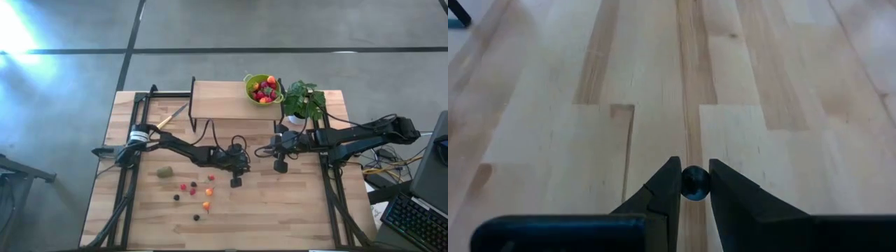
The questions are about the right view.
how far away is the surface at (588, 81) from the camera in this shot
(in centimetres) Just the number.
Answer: 16.5
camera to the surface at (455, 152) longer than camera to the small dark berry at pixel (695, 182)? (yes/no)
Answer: Yes
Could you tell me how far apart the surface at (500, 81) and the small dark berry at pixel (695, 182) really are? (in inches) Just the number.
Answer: 6.4
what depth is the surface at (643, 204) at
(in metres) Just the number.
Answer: 0.063
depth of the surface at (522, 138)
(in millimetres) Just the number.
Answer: 141
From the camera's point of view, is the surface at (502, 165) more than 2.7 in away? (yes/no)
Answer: Yes
